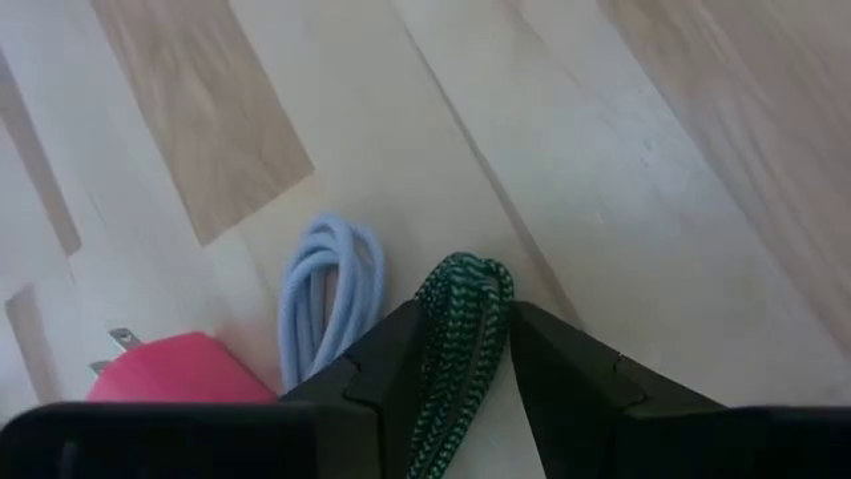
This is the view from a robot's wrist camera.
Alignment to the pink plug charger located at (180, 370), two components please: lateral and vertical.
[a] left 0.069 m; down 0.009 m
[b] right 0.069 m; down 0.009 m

a

